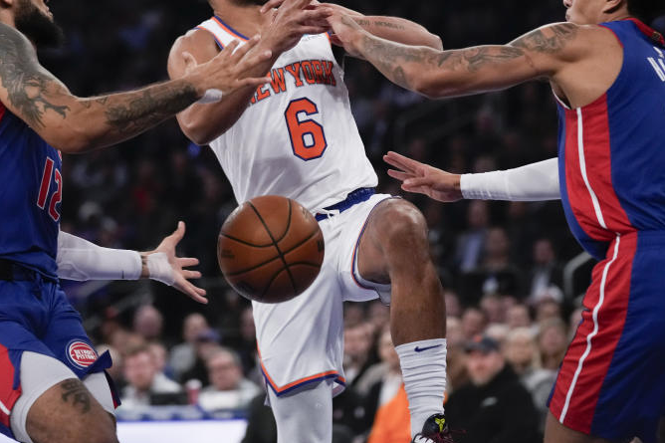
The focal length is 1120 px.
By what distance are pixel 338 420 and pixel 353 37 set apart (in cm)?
527

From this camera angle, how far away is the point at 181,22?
65.9 ft

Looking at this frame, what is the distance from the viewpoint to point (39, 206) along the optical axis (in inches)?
171

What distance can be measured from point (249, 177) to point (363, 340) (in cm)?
481

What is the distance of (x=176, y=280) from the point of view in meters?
5.23

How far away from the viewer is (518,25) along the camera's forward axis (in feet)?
54.9

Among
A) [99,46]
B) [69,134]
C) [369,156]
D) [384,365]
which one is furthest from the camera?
[99,46]

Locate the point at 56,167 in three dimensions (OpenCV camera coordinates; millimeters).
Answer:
(-1116, -217, 4496)

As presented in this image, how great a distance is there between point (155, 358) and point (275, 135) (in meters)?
5.25

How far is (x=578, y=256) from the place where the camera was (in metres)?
11.5

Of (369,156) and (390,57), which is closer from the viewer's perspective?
(390,57)

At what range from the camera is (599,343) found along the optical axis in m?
4.19

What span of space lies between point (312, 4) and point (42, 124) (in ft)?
4.74

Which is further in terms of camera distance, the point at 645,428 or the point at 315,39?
the point at 315,39

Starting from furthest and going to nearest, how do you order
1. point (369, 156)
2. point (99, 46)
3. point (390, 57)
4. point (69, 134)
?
point (99, 46) → point (369, 156) → point (390, 57) → point (69, 134)

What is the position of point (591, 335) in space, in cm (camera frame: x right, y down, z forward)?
(97, 43, 421)

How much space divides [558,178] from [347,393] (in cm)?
512

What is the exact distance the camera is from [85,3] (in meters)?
21.8

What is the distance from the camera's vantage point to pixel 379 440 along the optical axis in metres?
8.86

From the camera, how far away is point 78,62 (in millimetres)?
19932

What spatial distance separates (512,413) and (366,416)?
1.40m

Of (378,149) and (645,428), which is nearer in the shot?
(645,428)

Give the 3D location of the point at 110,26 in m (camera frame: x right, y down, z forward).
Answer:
(-4.19, -3.67, 20.88)
